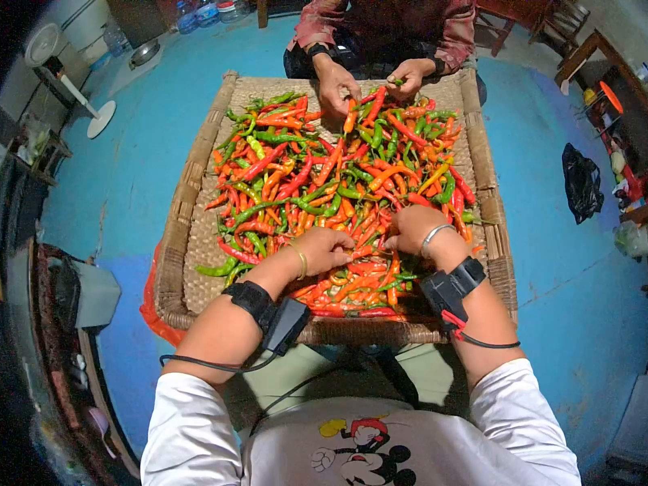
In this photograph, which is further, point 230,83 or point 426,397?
point 230,83

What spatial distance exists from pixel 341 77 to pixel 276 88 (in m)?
0.23

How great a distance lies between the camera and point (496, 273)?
33.5 cm

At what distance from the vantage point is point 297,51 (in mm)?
465

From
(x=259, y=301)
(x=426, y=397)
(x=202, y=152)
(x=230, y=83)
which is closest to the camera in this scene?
(x=259, y=301)

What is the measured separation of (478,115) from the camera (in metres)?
0.41

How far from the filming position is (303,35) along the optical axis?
43.4 cm

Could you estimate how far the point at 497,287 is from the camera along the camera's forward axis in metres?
0.33

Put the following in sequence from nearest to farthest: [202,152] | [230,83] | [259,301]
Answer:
[259,301]
[202,152]
[230,83]

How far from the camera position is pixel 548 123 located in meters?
0.98

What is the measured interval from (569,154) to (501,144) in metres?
0.62

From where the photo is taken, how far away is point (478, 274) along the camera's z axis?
25.4cm

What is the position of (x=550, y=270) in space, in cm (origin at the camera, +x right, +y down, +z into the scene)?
(107.2, 14.4, 81.9)

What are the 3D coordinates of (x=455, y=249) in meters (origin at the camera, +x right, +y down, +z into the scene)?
(0.158, 0.009, 0.272)

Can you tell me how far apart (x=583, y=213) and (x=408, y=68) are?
1345 millimetres

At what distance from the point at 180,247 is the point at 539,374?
1753 mm

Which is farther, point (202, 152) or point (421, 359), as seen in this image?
point (202, 152)

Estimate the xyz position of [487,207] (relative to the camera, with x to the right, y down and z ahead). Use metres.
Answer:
(0.286, -0.063, 0.370)

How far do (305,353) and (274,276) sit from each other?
174 mm

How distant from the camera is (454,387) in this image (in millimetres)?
317

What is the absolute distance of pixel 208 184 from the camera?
438mm

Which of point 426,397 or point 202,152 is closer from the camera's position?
point 426,397

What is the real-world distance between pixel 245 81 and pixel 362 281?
58.6 cm
